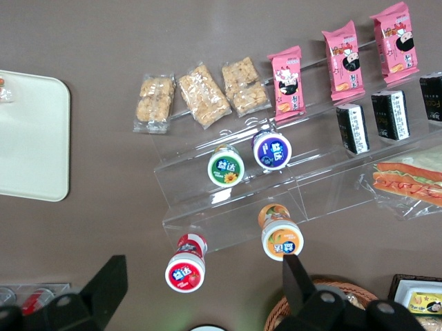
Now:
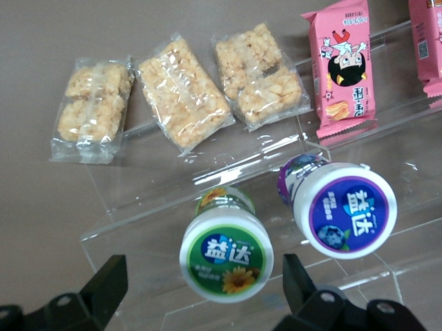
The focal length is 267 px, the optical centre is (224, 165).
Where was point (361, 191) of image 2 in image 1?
[277, 143]
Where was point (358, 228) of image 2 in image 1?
[276, 157]
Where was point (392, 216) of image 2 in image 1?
[289, 153]
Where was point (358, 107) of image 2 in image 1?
[294, 106]
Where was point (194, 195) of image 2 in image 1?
[209, 152]
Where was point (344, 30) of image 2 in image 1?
[287, 66]
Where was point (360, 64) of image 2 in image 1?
[295, 84]
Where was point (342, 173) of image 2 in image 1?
[270, 136]
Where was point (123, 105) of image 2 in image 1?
[171, 101]
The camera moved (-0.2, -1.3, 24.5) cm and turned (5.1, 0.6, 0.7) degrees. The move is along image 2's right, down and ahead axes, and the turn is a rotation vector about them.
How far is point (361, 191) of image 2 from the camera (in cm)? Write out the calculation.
Same point in image 1: (277, 143)
Lens distortion: small
With the camera's turn undone = (277, 143) rotated by (-5.1, -0.6, -0.7) degrees = (274, 166)
Disparity in x = 274 - 361 = -87 px
Pixels from centre = 274 - 224 = 50 px
Depth = (focal length * move right - pixels from centre * move ahead) / disparity = (267 * (-0.2) - 50 * 24.5) / (-87) = (-53.4 - 1225) / (-87) = -1278.4 / (-87) = 14.7 cm
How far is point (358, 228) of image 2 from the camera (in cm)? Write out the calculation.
Same point in image 1: (276, 157)
Lens distortion: small
With the camera's turn undone = (276, 157) rotated by (-5.1, -0.6, -0.7) degrees = (273, 180)
Disparity in x = 273 - 358 = -85 px
Pixels from centre = 273 - 224 = 49 px
Depth = (focal length * move right - pixels from centre * move ahead) / disparity = (267 * (-0.2) - 49 * 24.5) / (-85) = (-53.4 - 1200.5) / (-85) = -1253.9 / (-85) = 14.8 cm
